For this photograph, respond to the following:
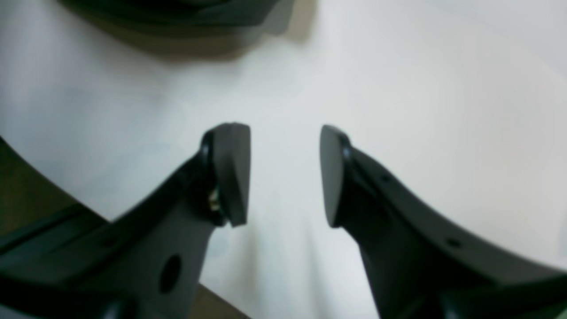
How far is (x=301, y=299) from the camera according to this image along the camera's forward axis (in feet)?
0.698

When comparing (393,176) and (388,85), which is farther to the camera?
(388,85)

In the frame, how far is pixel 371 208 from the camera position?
7.6 cm

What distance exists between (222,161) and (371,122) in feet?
0.494

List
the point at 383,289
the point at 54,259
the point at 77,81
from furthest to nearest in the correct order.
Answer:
the point at 77,81 → the point at 383,289 → the point at 54,259

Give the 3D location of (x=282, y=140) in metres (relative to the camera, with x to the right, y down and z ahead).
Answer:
(-0.002, -0.016, 0.192)

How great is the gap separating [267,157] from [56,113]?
0.509 feet

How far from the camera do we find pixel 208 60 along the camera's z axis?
0.179m

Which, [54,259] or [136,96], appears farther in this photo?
[136,96]

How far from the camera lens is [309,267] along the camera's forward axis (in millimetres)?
210

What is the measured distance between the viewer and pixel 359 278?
0.710 ft

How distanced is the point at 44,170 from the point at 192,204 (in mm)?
174

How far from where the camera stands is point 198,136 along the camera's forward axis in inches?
7.28

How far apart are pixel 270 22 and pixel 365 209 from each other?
0.523 feet

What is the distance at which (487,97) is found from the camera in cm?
20.8

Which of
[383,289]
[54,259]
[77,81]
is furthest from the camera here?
[77,81]

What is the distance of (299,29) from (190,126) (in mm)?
111

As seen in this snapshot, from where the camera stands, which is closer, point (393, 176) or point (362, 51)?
point (393, 176)

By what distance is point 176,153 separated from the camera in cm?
18.5

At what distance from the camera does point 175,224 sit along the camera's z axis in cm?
7.1

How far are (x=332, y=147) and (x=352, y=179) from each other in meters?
0.020

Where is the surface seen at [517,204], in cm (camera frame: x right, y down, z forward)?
(21.9, 4.2, 22.4)

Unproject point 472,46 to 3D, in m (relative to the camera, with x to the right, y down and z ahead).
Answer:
(0.157, -0.095, 0.201)
